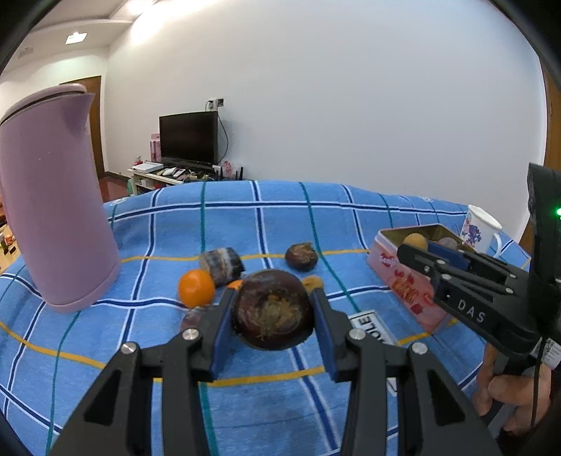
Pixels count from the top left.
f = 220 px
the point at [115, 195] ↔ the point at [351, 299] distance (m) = 3.306
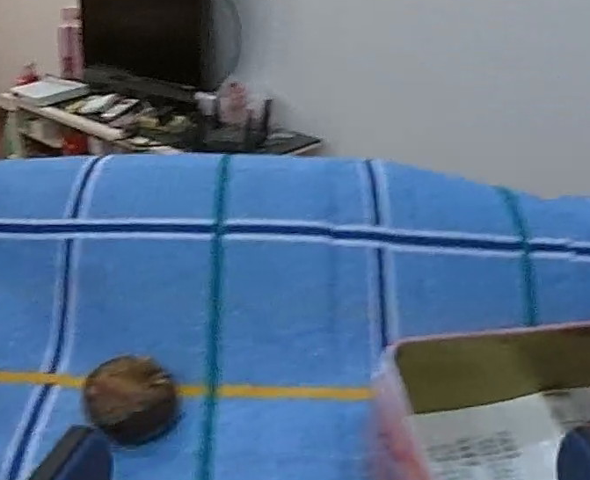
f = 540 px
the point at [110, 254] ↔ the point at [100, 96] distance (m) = 1.887
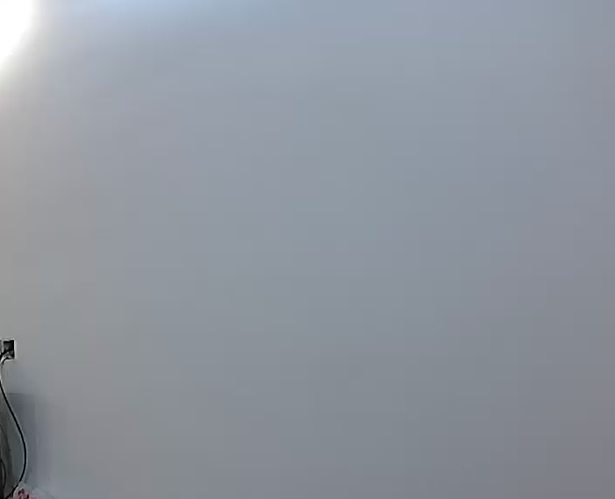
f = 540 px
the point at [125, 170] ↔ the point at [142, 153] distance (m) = 0.080
